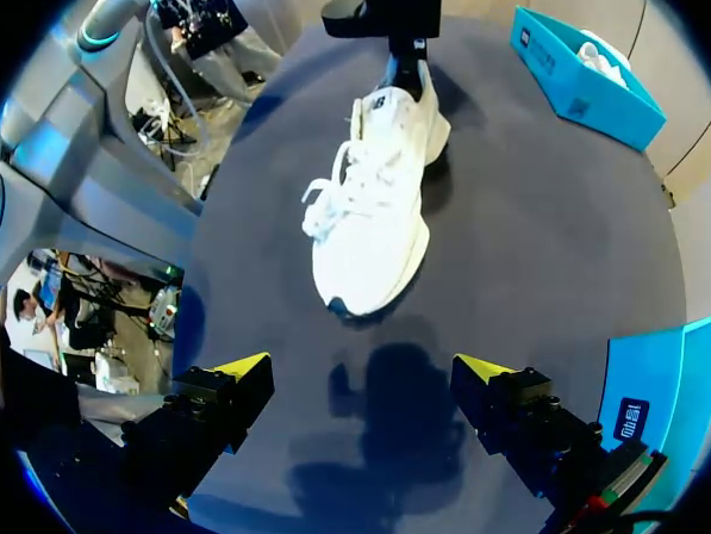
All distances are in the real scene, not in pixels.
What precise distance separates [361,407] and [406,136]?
0.28 m

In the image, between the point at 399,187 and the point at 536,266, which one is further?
the point at 536,266

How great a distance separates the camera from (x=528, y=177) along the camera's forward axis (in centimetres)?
27.9

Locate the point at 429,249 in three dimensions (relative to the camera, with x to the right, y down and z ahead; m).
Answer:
(0.085, -0.020, 0.281)

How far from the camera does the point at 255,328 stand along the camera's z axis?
297mm

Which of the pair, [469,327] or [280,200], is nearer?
[469,327]

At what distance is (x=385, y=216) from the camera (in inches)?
7.82

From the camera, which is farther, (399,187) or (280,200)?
(280,200)

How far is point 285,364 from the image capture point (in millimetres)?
277

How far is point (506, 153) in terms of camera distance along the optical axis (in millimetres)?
295

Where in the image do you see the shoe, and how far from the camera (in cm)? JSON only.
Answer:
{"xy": [376, 200], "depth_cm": 19.8}

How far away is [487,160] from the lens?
0.30 meters

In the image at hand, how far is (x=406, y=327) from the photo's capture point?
0.26m

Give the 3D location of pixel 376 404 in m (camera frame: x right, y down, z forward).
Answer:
(0.023, 0.151, 0.245)

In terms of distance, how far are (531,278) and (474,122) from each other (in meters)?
0.26

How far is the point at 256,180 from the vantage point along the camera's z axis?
1.201 feet

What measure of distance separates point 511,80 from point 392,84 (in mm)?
381

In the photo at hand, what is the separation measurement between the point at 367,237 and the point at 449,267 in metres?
0.12
